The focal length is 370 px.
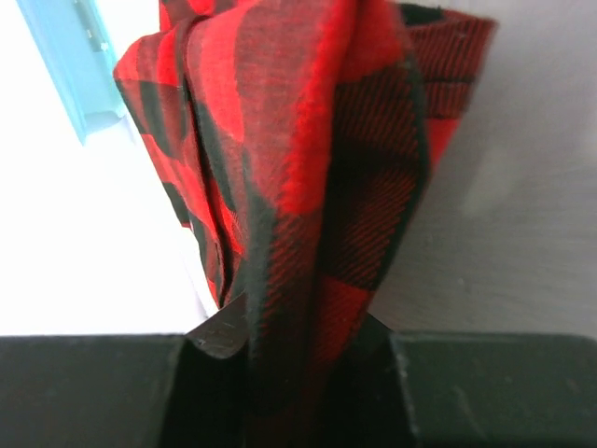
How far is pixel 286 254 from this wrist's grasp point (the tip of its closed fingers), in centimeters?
8.1

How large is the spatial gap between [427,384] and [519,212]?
0.071 meters

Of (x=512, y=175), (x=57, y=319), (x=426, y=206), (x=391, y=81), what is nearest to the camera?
(x=391, y=81)

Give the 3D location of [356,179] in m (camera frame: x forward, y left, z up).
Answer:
(0.071, -0.012, 0.008)

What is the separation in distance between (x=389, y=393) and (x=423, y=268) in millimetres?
93

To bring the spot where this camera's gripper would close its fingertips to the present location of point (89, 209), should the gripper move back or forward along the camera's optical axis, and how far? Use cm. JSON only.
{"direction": "forward", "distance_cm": 56.0}

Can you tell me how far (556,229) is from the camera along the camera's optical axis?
0.080m

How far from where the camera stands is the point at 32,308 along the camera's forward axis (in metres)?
0.679

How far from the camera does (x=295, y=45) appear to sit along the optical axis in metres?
0.067

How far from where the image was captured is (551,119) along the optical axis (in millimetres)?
72

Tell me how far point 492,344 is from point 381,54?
0.051m

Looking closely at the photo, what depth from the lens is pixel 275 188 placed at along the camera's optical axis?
6.9 cm

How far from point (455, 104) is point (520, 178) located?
28 millimetres

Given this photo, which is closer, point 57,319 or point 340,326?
point 340,326

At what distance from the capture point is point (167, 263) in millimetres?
781

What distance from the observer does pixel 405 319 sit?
14.5 centimetres

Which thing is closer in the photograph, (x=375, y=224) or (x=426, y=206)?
(x=375, y=224)

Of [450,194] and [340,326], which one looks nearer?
[340,326]

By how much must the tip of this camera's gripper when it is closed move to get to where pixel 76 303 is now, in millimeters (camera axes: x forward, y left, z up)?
(561, 428, -140)

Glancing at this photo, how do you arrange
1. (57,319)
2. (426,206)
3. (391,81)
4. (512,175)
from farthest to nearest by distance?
(57,319), (426,206), (512,175), (391,81)

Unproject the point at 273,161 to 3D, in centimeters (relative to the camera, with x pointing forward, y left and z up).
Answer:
(6.9, 0.4, 1.2)

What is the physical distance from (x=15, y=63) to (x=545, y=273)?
84.1 cm

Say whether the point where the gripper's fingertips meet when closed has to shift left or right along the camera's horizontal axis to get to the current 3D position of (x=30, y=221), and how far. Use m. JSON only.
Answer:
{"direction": "left", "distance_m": 0.487}

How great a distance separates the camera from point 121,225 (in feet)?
2.416

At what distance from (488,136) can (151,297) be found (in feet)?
2.593

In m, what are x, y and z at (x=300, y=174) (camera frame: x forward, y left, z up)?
(0.066, -0.001, 0.009)

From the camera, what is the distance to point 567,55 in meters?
0.066
